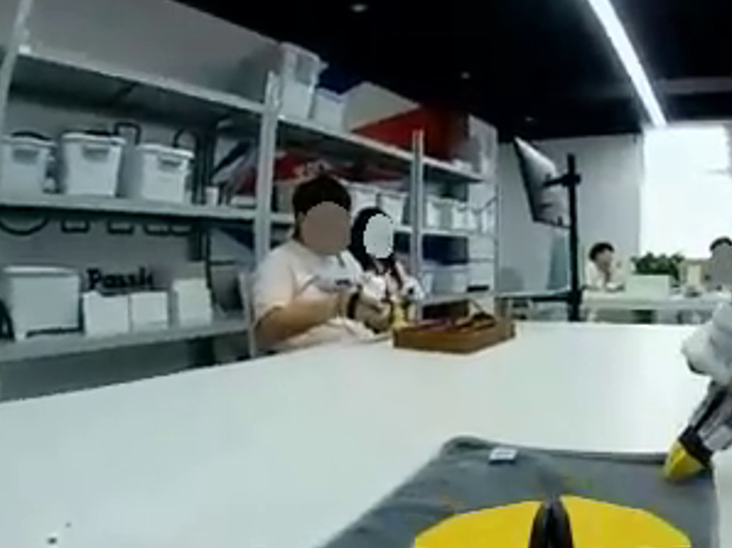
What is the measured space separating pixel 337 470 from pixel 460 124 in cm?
533.6

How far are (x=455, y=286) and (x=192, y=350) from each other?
8.525 ft

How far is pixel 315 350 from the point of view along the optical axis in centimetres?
150.7

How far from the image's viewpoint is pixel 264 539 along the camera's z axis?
17.15 inches

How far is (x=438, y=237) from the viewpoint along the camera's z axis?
4.723m

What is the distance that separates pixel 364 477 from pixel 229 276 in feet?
9.171

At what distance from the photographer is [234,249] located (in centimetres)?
337.0

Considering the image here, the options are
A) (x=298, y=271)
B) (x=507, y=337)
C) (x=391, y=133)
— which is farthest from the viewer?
(x=391, y=133)

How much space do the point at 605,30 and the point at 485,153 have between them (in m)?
2.293

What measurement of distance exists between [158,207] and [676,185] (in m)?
5.170

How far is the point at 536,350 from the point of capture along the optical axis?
1.375 meters

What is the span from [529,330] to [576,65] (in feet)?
11.129

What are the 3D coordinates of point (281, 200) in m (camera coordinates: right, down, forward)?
(-0.555, -0.455, 3.274)

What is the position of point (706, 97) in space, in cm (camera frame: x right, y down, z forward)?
(340.8, -191.3, 431.7)

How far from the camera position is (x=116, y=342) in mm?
2183

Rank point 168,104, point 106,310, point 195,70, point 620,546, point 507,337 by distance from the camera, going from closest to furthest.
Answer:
point 620,546
point 507,337
point 106,310
point 168,104
point 195,70

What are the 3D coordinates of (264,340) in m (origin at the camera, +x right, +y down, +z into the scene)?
(-0.358, 0.220, 1.754)

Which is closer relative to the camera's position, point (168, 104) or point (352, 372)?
point (352, 372)

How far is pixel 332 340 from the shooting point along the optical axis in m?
1.697

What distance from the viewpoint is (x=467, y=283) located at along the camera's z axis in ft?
16.099

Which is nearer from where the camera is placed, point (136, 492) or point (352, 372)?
point (136, 492)

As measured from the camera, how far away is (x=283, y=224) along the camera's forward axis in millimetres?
3280

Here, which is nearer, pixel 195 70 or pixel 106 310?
pixel 106 310
